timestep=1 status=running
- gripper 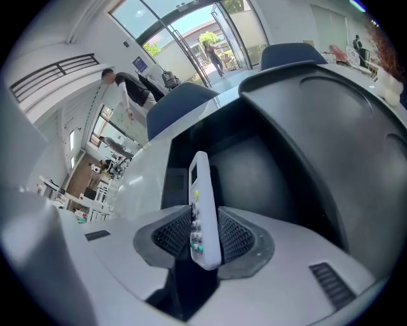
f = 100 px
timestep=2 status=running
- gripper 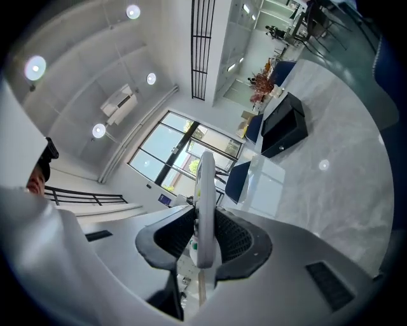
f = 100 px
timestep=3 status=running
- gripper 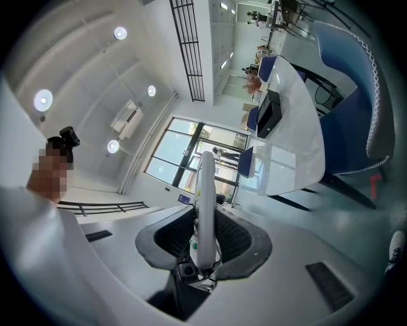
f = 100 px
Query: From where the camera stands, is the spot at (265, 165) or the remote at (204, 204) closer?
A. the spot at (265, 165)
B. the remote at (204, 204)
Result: B. the remote at (204, 204)
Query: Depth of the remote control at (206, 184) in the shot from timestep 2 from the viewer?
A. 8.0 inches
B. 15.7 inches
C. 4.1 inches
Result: C. 4.1 inches
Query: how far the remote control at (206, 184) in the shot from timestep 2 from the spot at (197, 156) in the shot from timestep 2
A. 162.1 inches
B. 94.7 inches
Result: A. 162.1 inches
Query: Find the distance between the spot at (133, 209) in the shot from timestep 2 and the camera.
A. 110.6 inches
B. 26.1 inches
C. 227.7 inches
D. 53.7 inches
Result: A. 110.6 inches
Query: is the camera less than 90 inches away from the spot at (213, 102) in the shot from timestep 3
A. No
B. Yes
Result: A. No
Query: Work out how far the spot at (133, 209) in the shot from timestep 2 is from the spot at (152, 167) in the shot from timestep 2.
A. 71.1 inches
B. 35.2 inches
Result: A. 71.1 inches
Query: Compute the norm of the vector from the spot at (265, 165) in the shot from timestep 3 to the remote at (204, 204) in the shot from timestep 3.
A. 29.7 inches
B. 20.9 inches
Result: B. 20.9 inches
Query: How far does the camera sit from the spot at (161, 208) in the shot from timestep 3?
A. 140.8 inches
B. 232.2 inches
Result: A. 140.8 inches
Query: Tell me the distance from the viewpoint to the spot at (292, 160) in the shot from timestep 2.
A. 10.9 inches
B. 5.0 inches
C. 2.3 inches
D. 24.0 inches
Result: A. 10.9 inches
